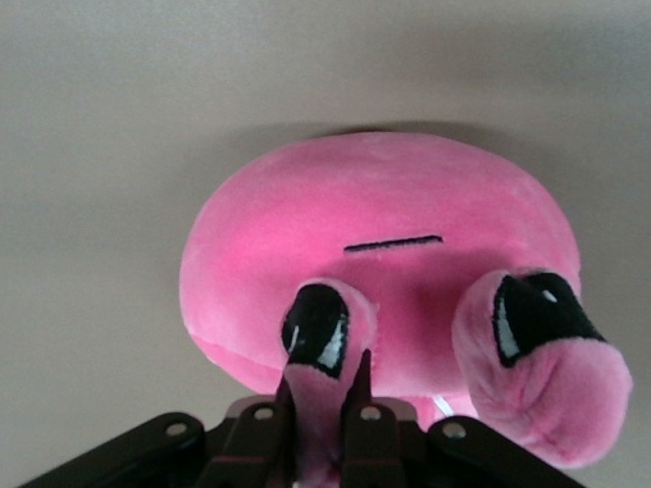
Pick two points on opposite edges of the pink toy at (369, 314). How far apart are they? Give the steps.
Real size ≈ 16.1 cm
Edges: (196, 343), (579, 281)
Apparent size = √((579 - 196)² + (343 - 281)²) = 388 px
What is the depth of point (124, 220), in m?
0.305
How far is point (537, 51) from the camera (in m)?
0.267
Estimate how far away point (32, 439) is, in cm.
36.9
